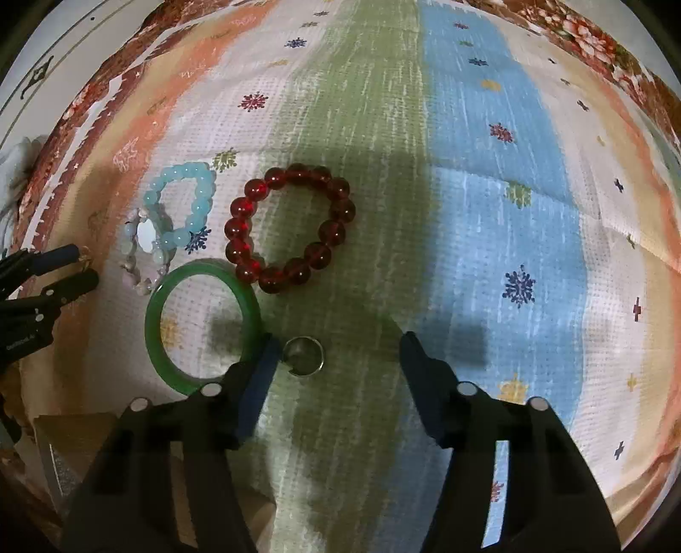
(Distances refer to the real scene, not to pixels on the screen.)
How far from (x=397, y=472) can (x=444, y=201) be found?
0.475 feet

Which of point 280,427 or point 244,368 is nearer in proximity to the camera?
point 244,368

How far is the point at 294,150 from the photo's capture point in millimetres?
148

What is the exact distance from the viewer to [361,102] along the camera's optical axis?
0.156 meters

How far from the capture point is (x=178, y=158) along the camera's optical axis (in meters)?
0.157

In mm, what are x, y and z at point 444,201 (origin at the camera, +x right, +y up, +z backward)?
(57, 40, -132)

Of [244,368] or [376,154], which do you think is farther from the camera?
[376,154]

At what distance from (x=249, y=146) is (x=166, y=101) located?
16.1cm

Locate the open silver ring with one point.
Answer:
(303, 356)

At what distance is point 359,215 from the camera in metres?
0.134

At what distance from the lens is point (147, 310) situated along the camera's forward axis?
0.415 feet

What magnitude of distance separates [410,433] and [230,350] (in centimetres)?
9.9

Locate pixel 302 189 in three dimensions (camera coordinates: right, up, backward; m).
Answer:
(-0.021, 0.048, -0.140)

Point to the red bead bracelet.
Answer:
(292, 223)

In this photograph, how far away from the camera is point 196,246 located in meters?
0.137

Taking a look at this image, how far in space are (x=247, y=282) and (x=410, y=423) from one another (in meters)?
0.106

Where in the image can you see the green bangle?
(202, 326)

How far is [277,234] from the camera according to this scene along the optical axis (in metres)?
0.134

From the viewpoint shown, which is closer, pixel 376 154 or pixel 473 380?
pixel 473 380

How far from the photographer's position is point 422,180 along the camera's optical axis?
13.7cm
